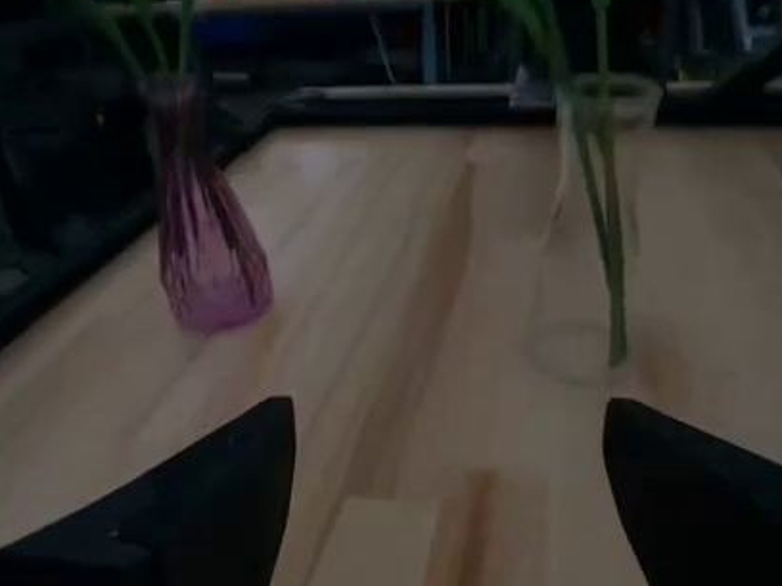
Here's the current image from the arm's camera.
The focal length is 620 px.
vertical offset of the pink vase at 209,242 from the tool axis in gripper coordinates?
Down by 2.7 centimeters
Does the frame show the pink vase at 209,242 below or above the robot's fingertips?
Above
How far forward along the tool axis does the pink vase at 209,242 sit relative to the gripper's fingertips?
27.8 centimeters
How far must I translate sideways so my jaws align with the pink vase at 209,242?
Left by 12.8 centimeters
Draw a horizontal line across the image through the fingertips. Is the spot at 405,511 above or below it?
Below
